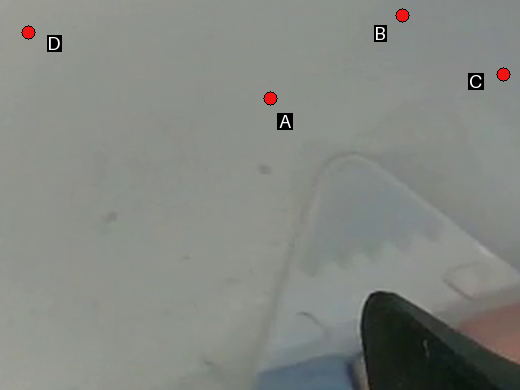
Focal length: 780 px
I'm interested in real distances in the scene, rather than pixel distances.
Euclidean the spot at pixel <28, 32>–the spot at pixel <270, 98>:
0.13 metres
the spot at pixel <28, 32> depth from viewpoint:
0.38 metres
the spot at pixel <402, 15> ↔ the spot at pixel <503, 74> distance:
0.05 metres
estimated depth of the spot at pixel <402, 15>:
0.37 metres
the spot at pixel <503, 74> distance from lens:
0.36 metres
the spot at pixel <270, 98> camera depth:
0.37 metres
